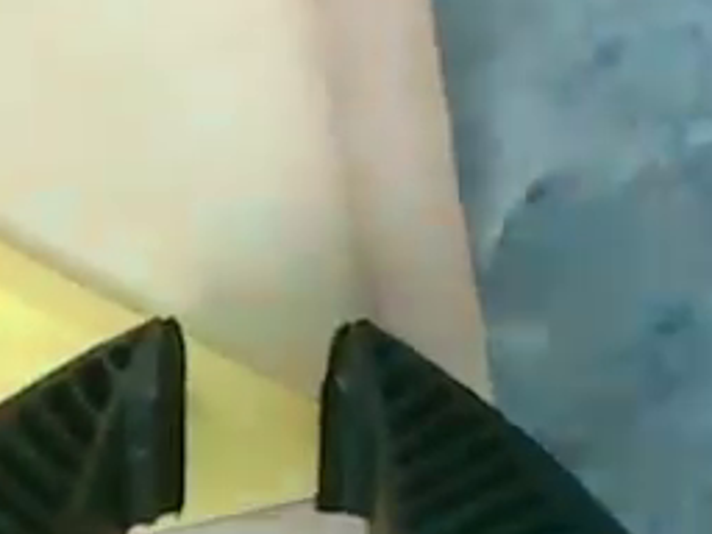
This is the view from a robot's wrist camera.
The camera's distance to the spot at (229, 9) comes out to 134 mm.
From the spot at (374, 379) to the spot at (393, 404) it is 5 mm.
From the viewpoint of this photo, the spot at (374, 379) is 121 mm away.
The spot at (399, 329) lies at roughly 151 mm from the camera.
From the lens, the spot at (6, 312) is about 145 mm away.
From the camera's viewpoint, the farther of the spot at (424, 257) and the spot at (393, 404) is the spot at (424, 257).
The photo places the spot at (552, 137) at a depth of 140 mm.
